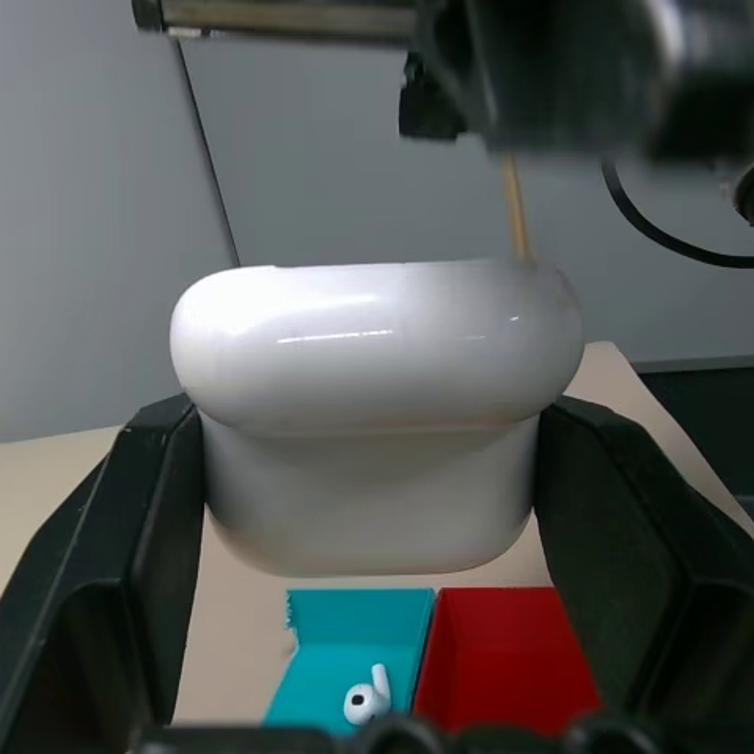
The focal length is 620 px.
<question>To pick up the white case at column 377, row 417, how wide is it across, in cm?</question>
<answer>4.5 centimeters or so.</answer>
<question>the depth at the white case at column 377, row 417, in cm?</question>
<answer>About 7.5 centimeters from the camera.</answer>
